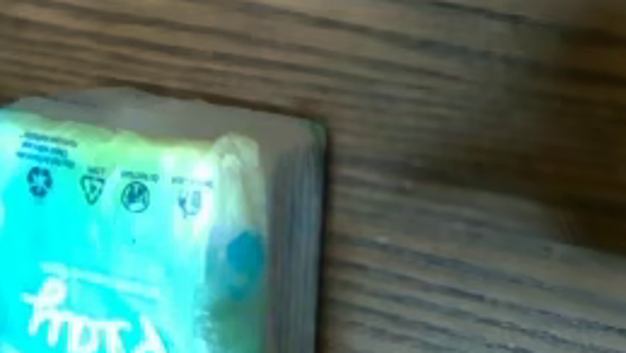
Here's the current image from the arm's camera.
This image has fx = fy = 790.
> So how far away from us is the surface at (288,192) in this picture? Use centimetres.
About 12.1cm
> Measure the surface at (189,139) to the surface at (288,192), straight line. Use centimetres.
About 1.8cm
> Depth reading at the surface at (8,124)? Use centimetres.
About 12.1cm
